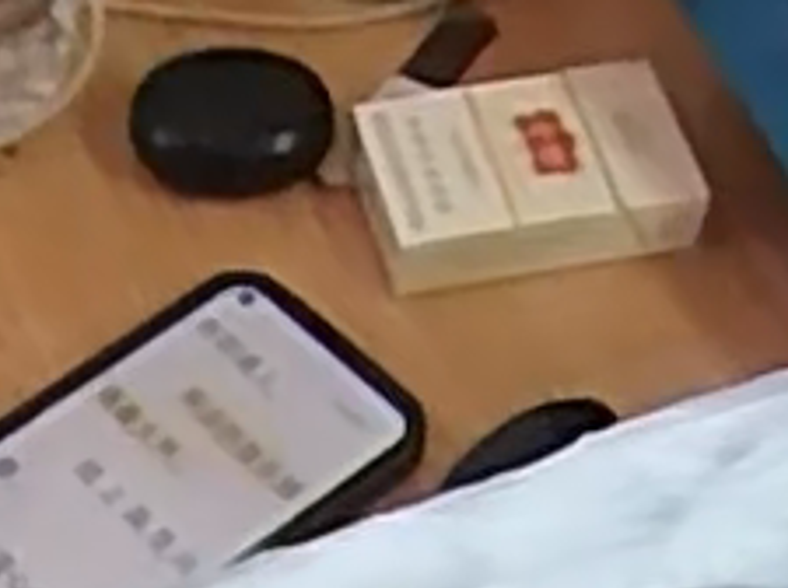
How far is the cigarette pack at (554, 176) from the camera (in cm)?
61.2
